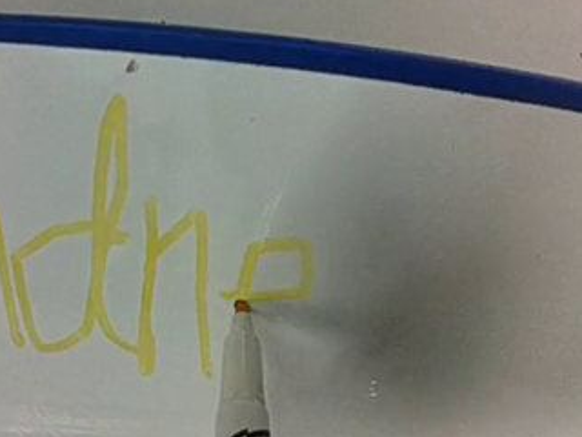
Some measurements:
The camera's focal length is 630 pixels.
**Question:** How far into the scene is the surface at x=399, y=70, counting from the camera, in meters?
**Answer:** 0.112 meters

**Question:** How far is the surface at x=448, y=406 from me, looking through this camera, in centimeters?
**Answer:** 15.4 centimeters

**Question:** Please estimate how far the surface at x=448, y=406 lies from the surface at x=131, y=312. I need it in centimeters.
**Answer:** 8.3 centimeters

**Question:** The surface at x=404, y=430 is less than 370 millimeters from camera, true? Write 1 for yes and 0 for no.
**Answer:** 1

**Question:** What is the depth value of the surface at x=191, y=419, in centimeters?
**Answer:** 16.2 centimeters

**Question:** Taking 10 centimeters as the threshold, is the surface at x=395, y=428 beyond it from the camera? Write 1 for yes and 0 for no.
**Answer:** 1

